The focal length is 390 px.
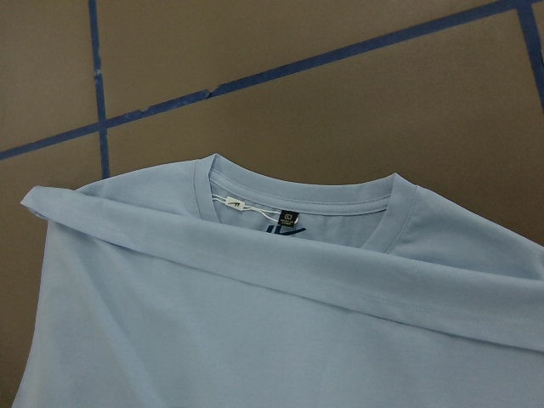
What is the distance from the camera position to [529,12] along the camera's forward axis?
0.955 feet

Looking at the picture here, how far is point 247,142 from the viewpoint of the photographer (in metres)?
0.353

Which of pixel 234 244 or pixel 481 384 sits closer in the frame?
pixel 481 384

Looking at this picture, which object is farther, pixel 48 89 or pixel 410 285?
pixel 48 89

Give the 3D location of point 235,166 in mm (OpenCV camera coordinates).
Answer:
(-34, -33, 352)

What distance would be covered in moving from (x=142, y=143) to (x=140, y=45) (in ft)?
0.341

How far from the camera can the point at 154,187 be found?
0.377 meters

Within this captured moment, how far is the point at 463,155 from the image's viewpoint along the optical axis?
11.62 inches

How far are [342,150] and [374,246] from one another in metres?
0.083

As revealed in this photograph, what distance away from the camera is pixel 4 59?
46.8cm

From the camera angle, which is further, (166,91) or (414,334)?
(166,91)

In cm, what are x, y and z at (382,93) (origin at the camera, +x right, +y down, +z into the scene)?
(8.9, -8.9, 32.0)

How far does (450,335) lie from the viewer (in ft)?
0.936

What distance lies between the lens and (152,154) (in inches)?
15.14

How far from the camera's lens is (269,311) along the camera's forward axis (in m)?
0.328

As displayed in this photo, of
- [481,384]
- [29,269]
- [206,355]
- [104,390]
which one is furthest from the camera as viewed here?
[29,269]

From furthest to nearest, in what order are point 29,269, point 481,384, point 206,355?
point 29,269, point 206,355, point 481,384

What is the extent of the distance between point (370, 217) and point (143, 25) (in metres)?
0.302

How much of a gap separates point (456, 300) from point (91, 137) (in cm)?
37.4

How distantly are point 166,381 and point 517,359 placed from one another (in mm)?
280

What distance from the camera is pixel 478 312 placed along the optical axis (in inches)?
10.94

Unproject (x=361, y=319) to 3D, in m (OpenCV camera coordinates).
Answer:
(0.069, 0.090, 0.305)

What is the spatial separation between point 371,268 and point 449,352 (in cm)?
8.0
